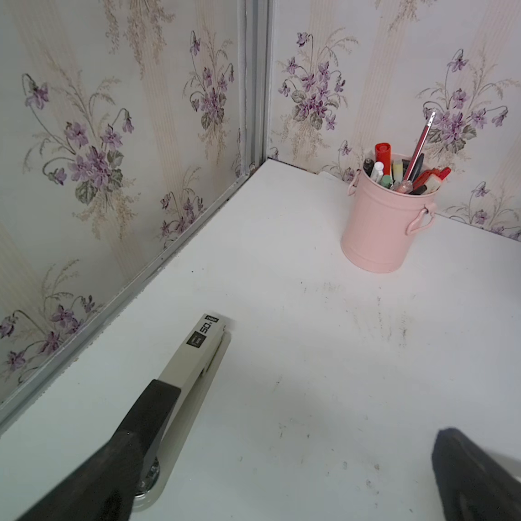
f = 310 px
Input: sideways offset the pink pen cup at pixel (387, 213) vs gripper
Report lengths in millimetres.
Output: right 113 mm
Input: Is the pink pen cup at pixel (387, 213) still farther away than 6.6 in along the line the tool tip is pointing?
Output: yep
